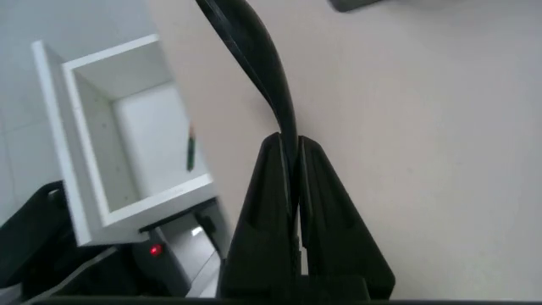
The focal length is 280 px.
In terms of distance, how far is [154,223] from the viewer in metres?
0.587

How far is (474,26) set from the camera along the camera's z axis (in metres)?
0.268

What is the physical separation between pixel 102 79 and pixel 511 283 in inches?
26.98

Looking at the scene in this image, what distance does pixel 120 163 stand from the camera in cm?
57.9

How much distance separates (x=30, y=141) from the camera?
3.410 ft

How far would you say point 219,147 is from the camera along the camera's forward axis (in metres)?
0.199

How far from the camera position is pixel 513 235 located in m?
0.203

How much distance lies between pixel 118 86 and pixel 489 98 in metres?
0.650

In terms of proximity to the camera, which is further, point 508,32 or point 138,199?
point 138,199

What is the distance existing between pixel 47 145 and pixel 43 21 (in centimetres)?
55.6

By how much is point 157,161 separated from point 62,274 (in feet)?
1.425

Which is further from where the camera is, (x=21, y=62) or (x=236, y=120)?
(x=21, y=62)

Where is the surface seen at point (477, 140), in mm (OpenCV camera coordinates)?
(168, -8, 225)

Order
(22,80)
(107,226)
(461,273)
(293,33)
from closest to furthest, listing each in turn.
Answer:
(461,273) → (293,33) → (107,226) → (22,80)

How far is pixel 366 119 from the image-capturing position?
0.220 meters

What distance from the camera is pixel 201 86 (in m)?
0.213

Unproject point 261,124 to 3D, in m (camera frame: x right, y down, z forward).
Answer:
(-0.007, -0.019, 0.209)

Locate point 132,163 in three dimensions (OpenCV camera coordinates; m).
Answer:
(-0.301, 0.031, 0.606)

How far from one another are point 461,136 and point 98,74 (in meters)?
0.621

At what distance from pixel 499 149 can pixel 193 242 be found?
2.145 ft

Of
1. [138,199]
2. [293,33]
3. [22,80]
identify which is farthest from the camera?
[22,80]

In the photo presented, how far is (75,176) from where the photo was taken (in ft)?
1.439

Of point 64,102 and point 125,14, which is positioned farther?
point 125,14
